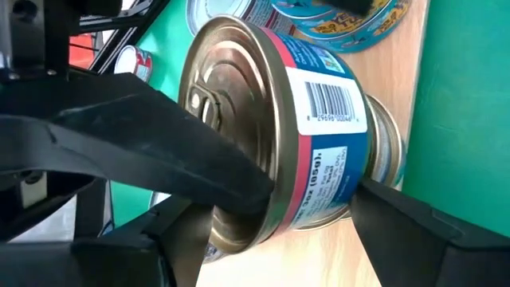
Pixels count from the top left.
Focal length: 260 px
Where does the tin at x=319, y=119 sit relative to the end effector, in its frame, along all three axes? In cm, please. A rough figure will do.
1 right / 3 up / 2 back
